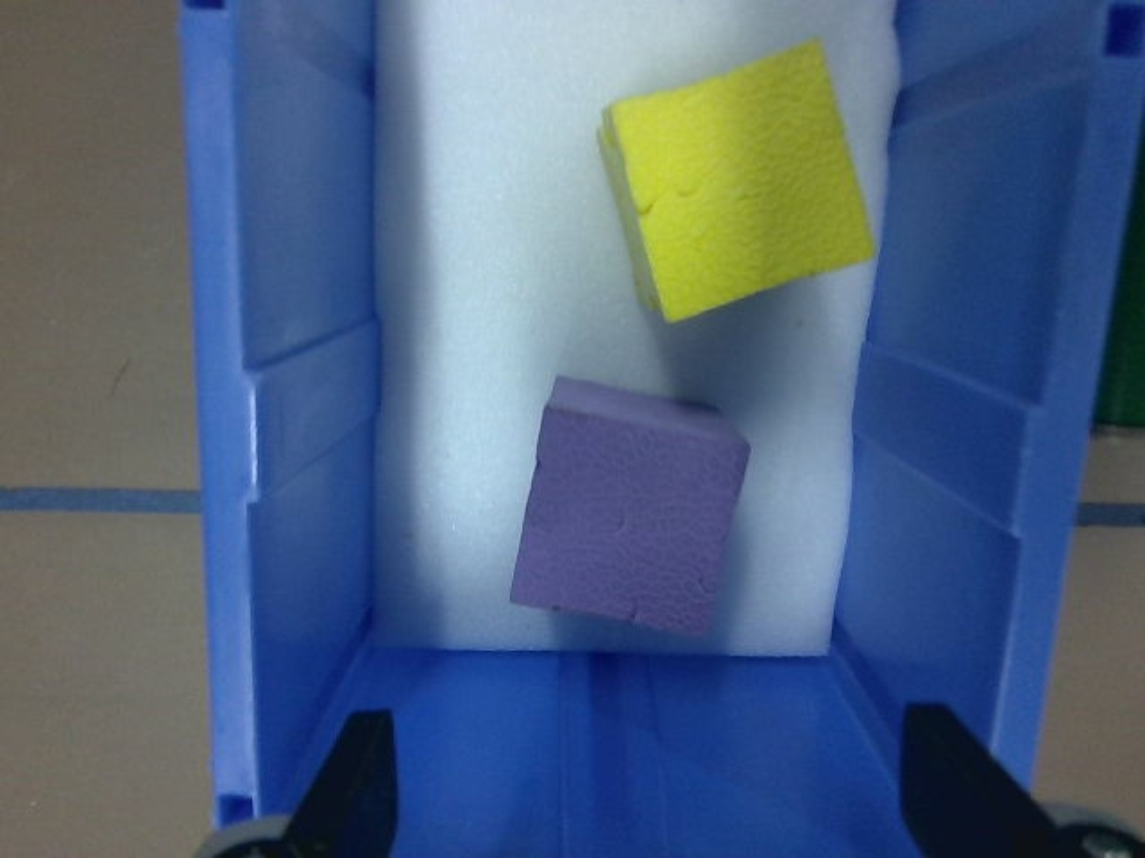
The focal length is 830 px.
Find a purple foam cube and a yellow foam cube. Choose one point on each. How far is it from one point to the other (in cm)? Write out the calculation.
Purple foam cube: at (627, 531), depth: about 23.8 cm
Yellow foam cube: at (743, 177), depth: about 21.8 cm
Offset across the image: about 10.0 cm
Depth offset = 23.8 - 21.8 = 2.0 cm
Total distance = sqrt(offset across the image^2 + depth offset^2) = sqrt(10.0^2 + 2.0^2) = 10.2 cm
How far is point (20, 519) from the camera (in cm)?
33.6
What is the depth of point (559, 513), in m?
0.237
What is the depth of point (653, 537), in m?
0.238
